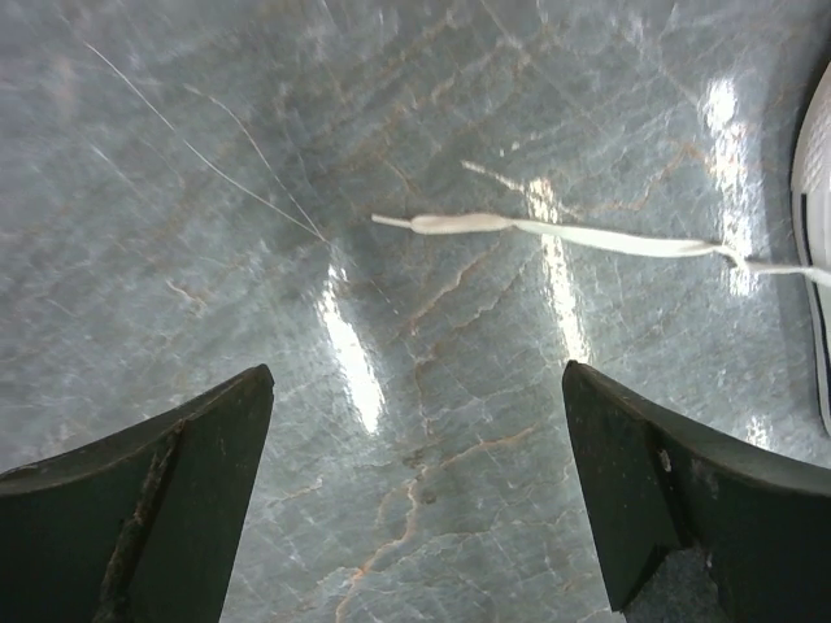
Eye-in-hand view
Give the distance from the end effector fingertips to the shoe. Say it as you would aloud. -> Two hundred thirty-one millimetres.
